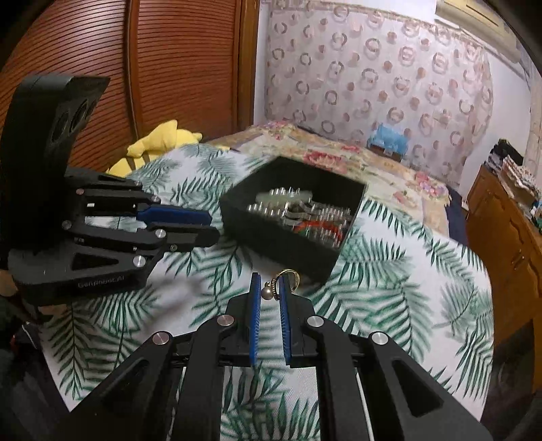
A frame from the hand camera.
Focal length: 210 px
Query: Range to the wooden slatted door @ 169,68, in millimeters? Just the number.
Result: 704
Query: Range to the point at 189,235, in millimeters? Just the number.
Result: 137
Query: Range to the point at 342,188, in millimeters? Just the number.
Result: 260
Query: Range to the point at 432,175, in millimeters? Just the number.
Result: 1484
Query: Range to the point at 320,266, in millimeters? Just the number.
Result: 184
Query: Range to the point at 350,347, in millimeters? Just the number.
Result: 64
